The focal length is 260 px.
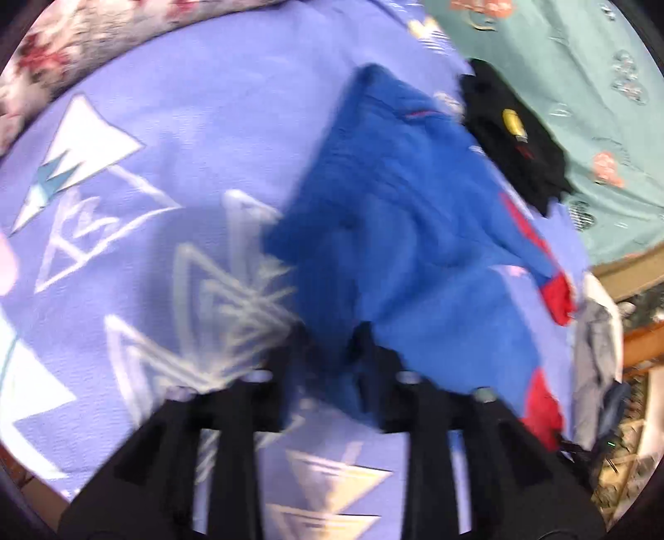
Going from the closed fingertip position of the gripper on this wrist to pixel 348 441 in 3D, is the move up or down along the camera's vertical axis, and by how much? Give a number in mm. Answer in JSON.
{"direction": "down", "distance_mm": 68}

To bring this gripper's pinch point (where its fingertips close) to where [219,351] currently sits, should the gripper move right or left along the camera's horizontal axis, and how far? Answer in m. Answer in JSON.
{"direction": "left", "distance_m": 0.055}

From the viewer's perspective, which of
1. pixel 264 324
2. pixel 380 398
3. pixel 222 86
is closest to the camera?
pixel 380 398

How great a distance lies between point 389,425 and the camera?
66 millimetres

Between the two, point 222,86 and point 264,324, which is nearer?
point 264,324

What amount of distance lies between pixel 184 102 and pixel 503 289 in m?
0.354

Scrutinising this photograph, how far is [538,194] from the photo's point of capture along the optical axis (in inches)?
12.66

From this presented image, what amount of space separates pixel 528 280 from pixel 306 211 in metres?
0.388

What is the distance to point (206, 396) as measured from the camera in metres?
0.071

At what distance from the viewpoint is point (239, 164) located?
0.153 meters

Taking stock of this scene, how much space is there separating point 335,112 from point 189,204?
0.515ft

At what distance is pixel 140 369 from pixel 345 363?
10.2cm

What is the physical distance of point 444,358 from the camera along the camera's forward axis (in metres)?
0.172

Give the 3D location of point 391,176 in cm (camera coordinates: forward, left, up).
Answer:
(18.4, -4.6, 6.8)

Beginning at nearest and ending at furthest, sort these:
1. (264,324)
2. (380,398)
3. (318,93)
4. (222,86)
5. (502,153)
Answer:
(380,398)
(264,324)
(222,86)
(318,93)
(502,153)

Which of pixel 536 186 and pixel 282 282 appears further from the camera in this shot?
pixel 536 186

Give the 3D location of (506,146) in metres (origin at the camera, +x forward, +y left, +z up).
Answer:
(0.276, -0.253, 0.172)

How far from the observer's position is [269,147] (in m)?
0.168

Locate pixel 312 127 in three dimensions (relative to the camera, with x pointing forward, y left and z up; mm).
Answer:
(191, 16, 115)

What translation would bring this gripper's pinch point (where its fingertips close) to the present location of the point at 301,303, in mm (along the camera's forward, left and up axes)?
(14, 17, 13)

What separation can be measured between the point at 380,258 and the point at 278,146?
4.33 inches

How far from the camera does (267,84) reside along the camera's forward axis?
0.592 ft

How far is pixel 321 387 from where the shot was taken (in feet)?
0.426

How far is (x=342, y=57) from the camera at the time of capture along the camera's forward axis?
0.755ft

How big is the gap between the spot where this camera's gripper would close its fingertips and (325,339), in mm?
5

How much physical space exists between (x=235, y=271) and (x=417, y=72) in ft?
1.256

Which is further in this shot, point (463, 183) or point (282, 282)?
point (463, 183)
